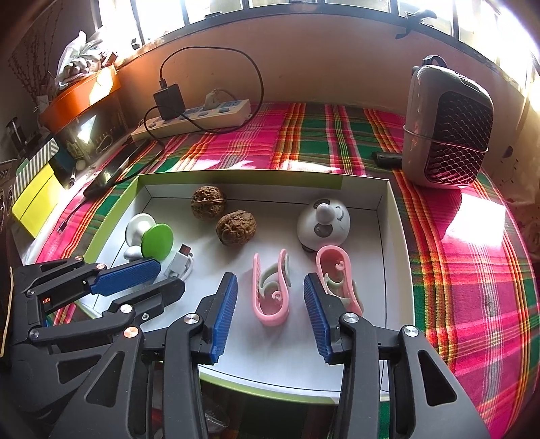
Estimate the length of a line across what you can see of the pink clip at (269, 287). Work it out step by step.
Real span: about 2.0 cm
Edge pixels: (252, 287), (287, 287)
Span in pixels = 287 - 252 = 35 px
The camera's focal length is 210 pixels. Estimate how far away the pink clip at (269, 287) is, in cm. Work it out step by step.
Distance = focal length * real span / span in pixels = 210 * 2.0 / 35 = 12.0 cm
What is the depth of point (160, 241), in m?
0.148
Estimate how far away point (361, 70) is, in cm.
27.6
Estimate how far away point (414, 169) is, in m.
0.165
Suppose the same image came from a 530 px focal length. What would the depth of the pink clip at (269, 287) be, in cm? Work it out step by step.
Distance = focal length * real span / span in pixels = 530 * 2.0 / 35 = 30.3 cm
